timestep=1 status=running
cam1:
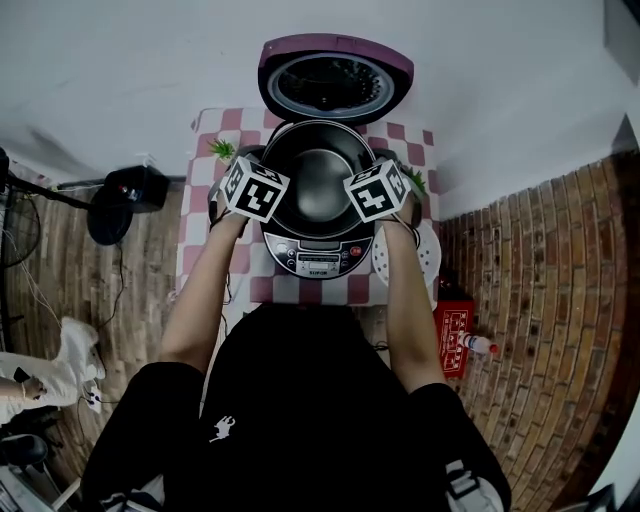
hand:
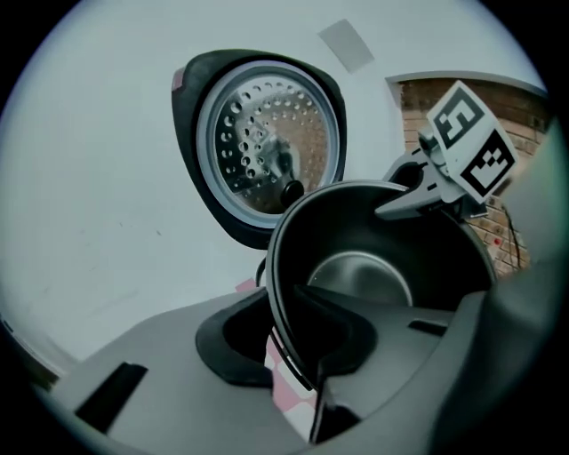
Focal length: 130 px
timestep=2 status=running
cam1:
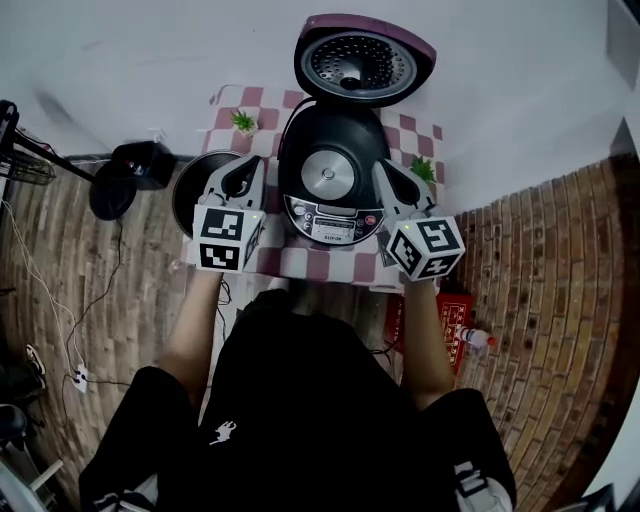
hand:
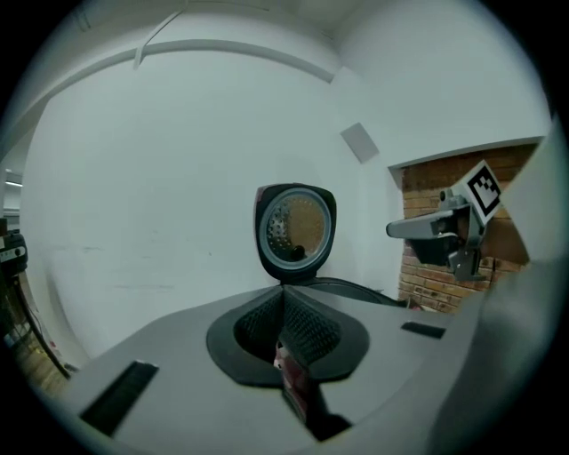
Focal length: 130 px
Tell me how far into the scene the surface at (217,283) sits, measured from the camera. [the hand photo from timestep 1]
Judging by eye, the surface at (217,283) is 35.8 centimetres from the camera.
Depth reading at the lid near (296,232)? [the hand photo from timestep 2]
The range from the camera to the lid near (296,232) is 37.5 centimetres.
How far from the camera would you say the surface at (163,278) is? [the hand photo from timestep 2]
Looking through the camera, the surface at (163,278) is about 37.1 centimetres away.
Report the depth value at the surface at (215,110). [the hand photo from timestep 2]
In camera coordinates, the surface at (215,110) has a depth of 41.9 centimetres.
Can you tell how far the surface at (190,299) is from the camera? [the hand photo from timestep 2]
The distance between the lens and the surface at (190,299) is 40.9 centimetres.
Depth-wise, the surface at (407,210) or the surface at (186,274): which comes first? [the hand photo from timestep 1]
Measured from the camera, the closer of the surface at (407,210) and the surface at (186,274) is the surface at (407,210).
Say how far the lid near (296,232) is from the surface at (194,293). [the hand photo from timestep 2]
Measured point to point, the lid near (296,232) and the surface at (194,293) are 44.2 centimetres apart.
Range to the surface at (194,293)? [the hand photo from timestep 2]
From the lens, the surface at (194,293) is about 41.5 centimetres away.
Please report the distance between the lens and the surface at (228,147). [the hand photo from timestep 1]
The surface at (228,147) is at a depth of 12.7 centimetres.
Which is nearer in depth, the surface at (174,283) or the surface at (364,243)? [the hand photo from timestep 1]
Comparing the surface at (174,283) with the surface at (364,243), the nearer to the camera is the surface at (364,243).
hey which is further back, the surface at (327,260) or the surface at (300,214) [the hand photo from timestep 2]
Seen from the camera, of the surface at (327,260) and the surface at (300,214) the further one is the surface at (327,260).
